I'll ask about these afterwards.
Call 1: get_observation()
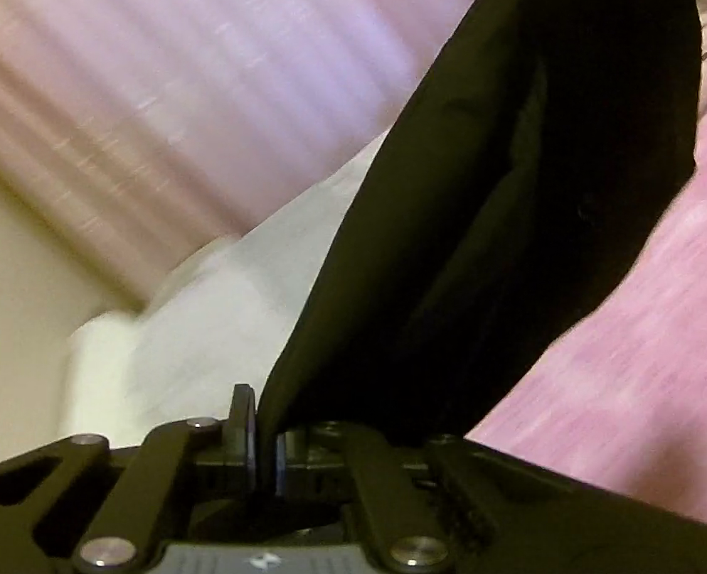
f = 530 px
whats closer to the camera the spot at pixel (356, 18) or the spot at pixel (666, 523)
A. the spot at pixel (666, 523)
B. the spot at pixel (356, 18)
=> A
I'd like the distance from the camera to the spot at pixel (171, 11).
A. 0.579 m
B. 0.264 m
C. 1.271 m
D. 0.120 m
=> C
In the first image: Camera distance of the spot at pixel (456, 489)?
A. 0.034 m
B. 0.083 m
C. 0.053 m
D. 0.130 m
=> B
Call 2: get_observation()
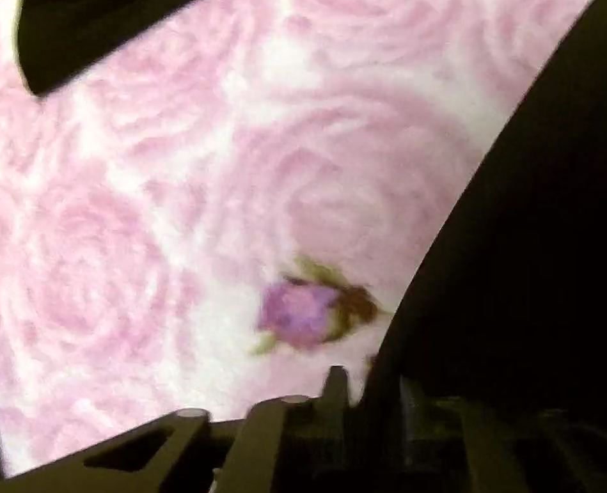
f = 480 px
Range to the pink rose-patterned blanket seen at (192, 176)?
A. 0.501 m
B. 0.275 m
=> B
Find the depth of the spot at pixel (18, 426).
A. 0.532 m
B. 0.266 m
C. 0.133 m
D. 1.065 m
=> B
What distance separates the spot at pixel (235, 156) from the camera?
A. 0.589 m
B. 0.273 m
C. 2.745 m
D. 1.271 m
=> B
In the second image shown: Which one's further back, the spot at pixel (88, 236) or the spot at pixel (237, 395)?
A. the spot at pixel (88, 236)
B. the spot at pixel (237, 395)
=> A
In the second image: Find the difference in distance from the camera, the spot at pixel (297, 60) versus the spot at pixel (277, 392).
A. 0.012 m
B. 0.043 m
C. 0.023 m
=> B
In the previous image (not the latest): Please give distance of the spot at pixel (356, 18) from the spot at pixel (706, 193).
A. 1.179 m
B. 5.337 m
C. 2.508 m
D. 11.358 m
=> A
